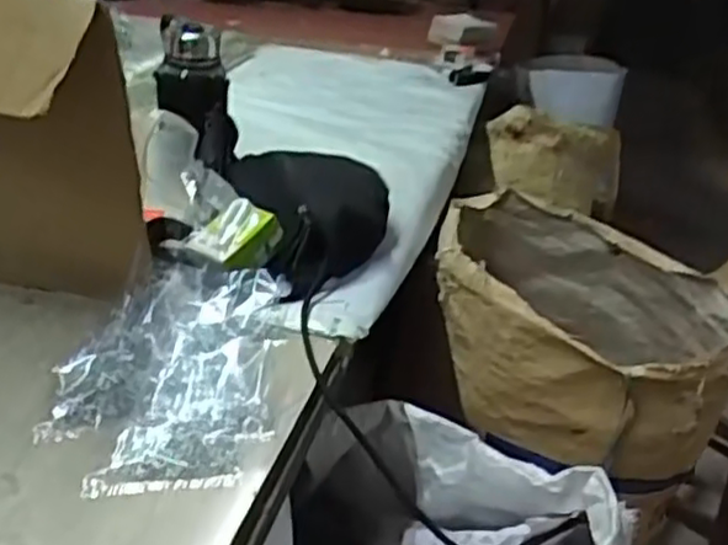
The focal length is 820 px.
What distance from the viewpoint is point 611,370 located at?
33.42 inches

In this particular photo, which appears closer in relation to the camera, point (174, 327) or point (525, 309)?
point (174, 327)

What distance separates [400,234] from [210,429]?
373mm

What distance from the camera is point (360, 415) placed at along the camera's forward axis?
78.7cm

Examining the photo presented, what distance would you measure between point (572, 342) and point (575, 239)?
0.312 meters

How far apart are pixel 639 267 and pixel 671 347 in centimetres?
11.7

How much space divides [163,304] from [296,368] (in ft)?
0.412

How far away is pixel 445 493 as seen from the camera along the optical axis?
734 millimetres

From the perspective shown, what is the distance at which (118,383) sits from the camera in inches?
23.25

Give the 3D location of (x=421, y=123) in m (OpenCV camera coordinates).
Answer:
(0.098, -0.251, 1.383)

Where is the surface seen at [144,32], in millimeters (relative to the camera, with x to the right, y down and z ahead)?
(-426, -466, 1608)

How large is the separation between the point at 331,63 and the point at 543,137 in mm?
501

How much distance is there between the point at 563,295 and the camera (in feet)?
3.856

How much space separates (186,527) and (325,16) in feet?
6.652

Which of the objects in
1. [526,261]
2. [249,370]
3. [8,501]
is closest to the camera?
[8,501]

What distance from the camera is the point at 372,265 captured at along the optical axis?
0.814 meters

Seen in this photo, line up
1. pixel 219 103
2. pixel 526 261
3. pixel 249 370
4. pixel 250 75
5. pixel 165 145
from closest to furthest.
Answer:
1. pixel 249 370
2. pixel 165 145
3. pixel 219 103
4. pixel 526 261
5. pixel 250 75

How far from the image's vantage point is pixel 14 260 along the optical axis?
0.708 metres

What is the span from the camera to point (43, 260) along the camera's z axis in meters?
0.695

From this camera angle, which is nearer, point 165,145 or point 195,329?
point 195,329

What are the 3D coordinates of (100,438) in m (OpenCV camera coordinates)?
(-0.177, 0.112, 0.551)

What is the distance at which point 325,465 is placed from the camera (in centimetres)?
77.6

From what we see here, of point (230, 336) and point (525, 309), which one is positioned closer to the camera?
point (230, 336)
